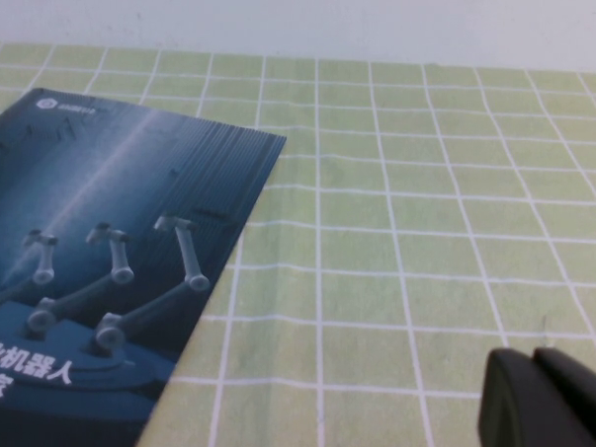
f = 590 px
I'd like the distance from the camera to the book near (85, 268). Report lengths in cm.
Approx. 33.1 centimeters

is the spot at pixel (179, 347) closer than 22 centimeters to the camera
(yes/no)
No

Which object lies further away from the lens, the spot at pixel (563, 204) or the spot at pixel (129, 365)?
The spot at pixel (563, 204)

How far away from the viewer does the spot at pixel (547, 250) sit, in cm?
Approx. 37.1 centimeters

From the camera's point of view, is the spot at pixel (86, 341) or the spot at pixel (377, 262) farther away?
The spot at pixel (377, 262)

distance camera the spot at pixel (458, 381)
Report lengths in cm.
Approx. 29.0 centimeters

